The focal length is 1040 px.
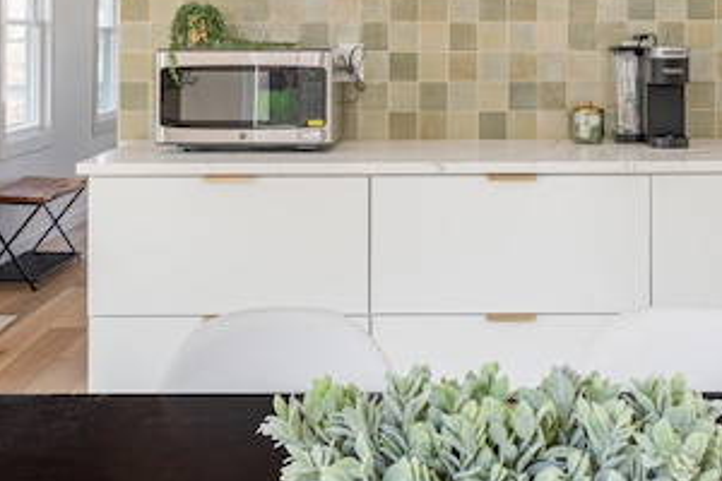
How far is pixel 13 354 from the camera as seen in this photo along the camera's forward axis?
4.28 metres

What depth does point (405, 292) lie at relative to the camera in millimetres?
2777

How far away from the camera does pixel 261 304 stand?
9.26ft

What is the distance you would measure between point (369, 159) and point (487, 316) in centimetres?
52

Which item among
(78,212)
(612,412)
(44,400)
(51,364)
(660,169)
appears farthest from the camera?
(78,212)

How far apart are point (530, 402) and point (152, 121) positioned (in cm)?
279

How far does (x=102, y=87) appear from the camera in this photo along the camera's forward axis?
24.7 ft

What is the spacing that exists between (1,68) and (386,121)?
2.88 metres

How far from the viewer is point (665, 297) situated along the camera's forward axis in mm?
2699

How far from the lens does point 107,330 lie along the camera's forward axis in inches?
113

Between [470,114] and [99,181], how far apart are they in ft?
4.03

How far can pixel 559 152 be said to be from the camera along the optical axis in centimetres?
290

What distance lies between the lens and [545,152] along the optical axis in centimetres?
290

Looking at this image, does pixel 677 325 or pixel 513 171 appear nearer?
pixel 677 325

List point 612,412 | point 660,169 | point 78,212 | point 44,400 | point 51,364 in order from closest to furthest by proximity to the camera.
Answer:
1. point 612,412
2. point 44,400
3. point 660,169
4. point 51,364
5. point 78,212

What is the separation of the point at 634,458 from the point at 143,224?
2.18 meters

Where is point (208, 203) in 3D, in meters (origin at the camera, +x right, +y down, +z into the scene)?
(-0.40, -0.10, 2.82)

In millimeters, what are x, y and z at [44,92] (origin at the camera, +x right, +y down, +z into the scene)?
(-1838, -881, 6323)

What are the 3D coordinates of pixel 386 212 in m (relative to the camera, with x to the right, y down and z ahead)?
(0.07, -0.07, 2.76)

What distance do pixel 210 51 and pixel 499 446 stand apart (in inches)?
93.8

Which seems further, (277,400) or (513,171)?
(513,171)

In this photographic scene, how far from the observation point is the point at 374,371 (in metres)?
1.54

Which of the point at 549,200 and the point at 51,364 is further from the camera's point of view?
the point at 51,364
